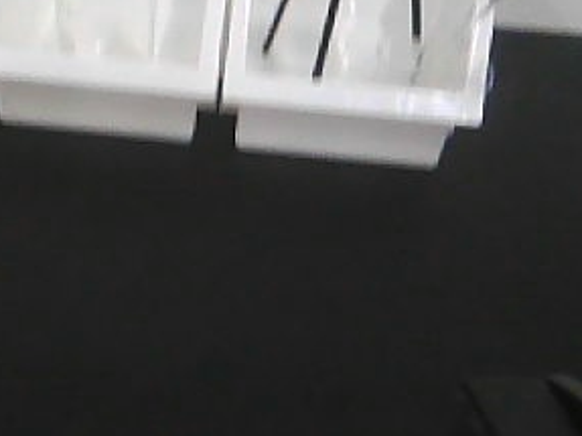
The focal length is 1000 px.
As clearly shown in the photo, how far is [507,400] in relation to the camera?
12.9cm

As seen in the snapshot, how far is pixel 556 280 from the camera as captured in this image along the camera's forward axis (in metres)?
0.600

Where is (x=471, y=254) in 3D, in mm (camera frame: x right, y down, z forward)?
(103, 21, 606)

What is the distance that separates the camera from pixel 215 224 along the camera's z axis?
1.956 feet

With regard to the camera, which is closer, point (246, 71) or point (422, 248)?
point (422, 248)

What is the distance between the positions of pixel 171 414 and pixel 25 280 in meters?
0.120

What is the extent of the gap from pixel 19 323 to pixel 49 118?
187 mm

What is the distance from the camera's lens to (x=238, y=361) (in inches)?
20.29

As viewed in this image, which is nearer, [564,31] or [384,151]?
[384,151]

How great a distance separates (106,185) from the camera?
61.3 cm

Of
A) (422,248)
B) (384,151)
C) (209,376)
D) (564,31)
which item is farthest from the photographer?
(564,31)

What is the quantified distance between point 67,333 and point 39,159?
0.155 meters

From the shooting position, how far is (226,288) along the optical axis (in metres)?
0.555

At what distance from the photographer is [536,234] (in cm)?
62.9

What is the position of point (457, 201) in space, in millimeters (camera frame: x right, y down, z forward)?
(102, -10, 644)

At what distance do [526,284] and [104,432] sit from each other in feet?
0.850

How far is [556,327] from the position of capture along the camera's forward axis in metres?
0.569

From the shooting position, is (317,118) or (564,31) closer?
(317,118)

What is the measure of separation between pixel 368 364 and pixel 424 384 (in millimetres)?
29

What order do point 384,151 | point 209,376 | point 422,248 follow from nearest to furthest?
point 209,376, point 422,248, point 384,151

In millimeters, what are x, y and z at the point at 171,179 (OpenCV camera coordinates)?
(-75, -24, 626)

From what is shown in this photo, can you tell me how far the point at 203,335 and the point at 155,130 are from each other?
7.00 inches

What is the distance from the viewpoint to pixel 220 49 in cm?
61.2
